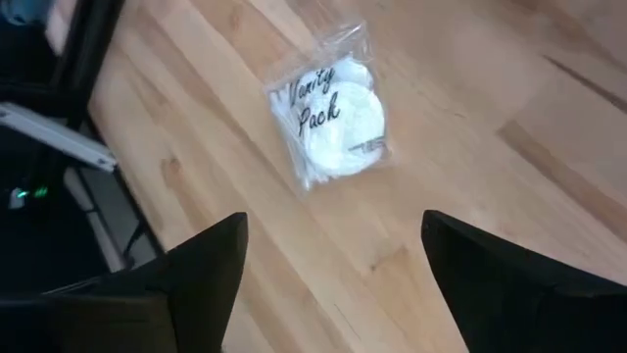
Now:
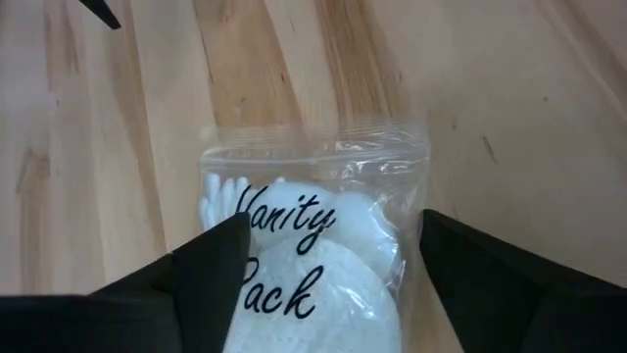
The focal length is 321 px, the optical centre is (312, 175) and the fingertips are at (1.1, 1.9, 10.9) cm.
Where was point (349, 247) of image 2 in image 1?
[344, 79]
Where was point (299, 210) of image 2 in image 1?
[318, 77]
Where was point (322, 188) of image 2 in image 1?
[322, 67]
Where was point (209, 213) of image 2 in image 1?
[278, 110]
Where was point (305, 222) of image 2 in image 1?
[322, 80]
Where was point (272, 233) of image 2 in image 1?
[310, 93]
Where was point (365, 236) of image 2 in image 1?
[350, 71]
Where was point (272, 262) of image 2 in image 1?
[315, 104]
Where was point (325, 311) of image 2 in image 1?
[345, 108]
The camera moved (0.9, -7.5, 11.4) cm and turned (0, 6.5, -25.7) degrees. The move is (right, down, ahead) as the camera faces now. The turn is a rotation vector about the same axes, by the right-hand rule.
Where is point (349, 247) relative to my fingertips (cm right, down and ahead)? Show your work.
Match in image 1: (344, 79)
Lens distortion: small
Without the rotation = (344, 79) rotated by (0, -6.5, 25.7) degrees = (347, 95)
Disparity in y = 95 − 247 = -152 px
Pixels from centre = 95 − 175 = -80 px
Depth = (focal length × move down − pixels from centre × move ahead) ÷ disparity = (321 × (-7.5) − (-80) × 11.4) ÷ (-152) = (-2407.5 − (-912)) ÷ (-152) = -1495.5 ÷ (-152) = 9.8 cm
Right of the camera = (x − centre x) × depth ÷ focal length = (349 − 312) × 9.8 ÷ 321 = 1.1 cm
Down from the camera = (y − centre y) × depth ÷ focal length = (247 − 175) × 9.8 ÷ 321 = 2.2 cm
From the fingertips = (right, down, depth) − fingertips = (1.1, 2.2, 9.8) − (1.1, 1.9, 10.9) = (0.0, 0.3, -1.1) cm
Between the fingers? yes
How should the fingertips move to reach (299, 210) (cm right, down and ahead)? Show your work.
Match in image 1: (318, 77)
Lens distortion: small
Without the rotation = (318, 77) rotated by (0, -6.5, 25.7) degrees = (325, 82)
Disparity in y = 82 − 210 = -128 px
Pixels from centre = 82 − 175 = -93 px
Depth = (focal length × move down − pixels from centre × move ahead) ÷ disparity = (321 × (-7.5) − (-93) × 11.4) ÷ (-128) = (-2407.5 − (-1060.2)) ÷ (-128) = -1347.3 ÷ (-128) = 10.5 cm
Right of the camera = (x − centre x) × depth ÷ focal length = (299 − 312) × 10.5 ÷ 321 = -0.4 cm
Down from the camera = (y − centre y) × depth ÷ focal length = (210 − 175) × 10.5 ÷ 321 = 1.1 cm
From the fingertips = (right, down, depth) − fingertips = (-0.4, 1.1, 10.5) − (1.1, 1.9, 10.9) = (-1.5, -0.8, -0.4) cm
Between the fingers? yes
